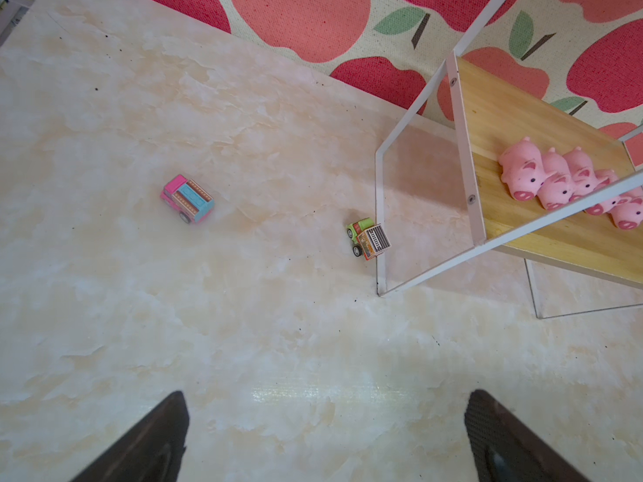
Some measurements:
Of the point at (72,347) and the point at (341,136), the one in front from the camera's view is the point at (72,347).
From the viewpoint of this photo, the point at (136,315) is 26.3 centimetres away.
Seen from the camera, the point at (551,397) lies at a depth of 40.2 centimetres.
